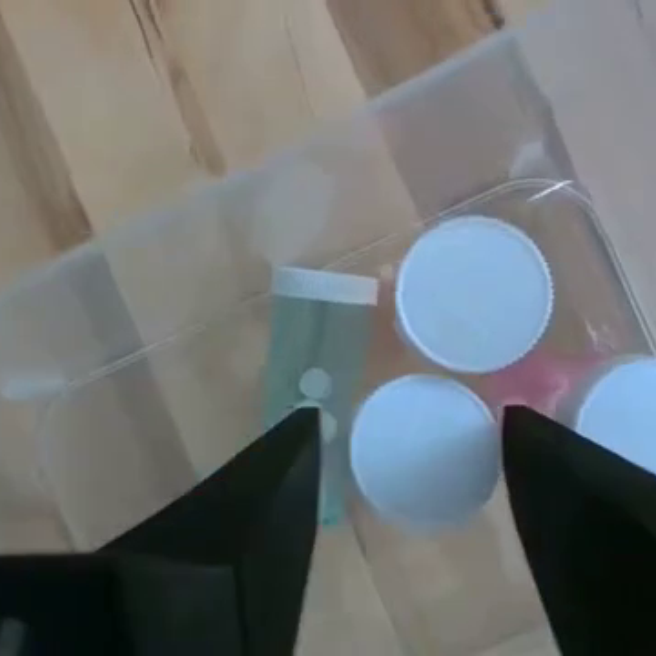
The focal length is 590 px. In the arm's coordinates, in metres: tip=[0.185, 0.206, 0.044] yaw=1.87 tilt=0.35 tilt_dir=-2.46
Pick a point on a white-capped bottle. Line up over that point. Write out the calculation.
White-capped bottle: pixel (420, 452)
Going straight down, the gripper lands at: (421, 429)
Offset right in the image ≈ 0.000 m
Offset up in the image ≈ -0.002 m
Image right, in the arm's axes = (cos(yaw), sin(yaw)) = (cos(1.87), sin(1.87)) = (-0.295, 0.956)
Image up, in the arm's axes = (-sin(yaw), cos(yaw)) = (-0.956, -0.295)
Move = offset right × image right + offset up × image up = 0.000 × (-0.295, 0.956) + (-0.002) × (-0.956, -0.295) = (0.002, 0.001) m
Goal = tip + move = (0.185, 0.206) + (0.002, 0.001) = (0.187, 0.207) m
Length of the move = √(0.002² + 0.001²) = 0.002 m
Lined up to begin with (within 0.02 m)? 0.002 < 0.02, so yes
